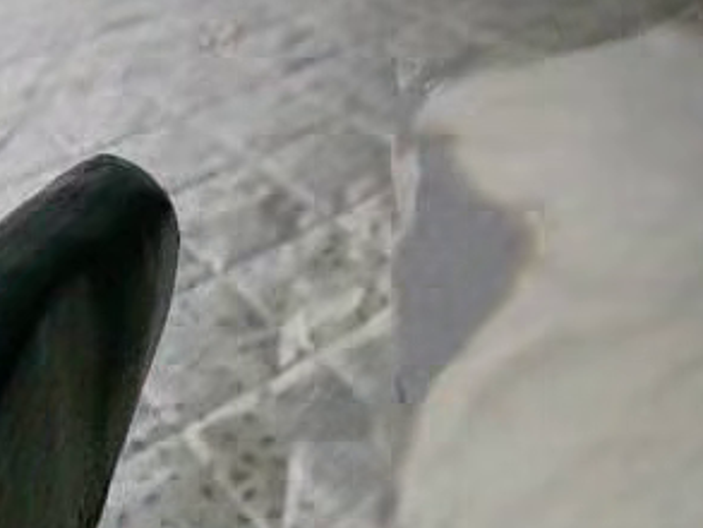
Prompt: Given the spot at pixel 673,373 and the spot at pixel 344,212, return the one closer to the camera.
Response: The spot at pixel 673,373.

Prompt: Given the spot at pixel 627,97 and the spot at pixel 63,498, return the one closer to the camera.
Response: The spot at pixel 63,498.

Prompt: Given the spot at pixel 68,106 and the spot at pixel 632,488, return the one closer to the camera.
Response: The spot at pixel 632,488.

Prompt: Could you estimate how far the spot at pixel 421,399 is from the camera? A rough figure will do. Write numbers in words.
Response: Forty-two centimetres.

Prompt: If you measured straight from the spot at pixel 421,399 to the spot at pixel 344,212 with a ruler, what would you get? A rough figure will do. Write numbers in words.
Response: Thirty-one centimetres.

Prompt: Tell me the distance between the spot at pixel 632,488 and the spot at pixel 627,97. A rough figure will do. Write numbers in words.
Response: Twenty-three centimetres.

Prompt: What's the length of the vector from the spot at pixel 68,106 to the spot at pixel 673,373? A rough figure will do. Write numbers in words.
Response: Sixty-two centimetres.

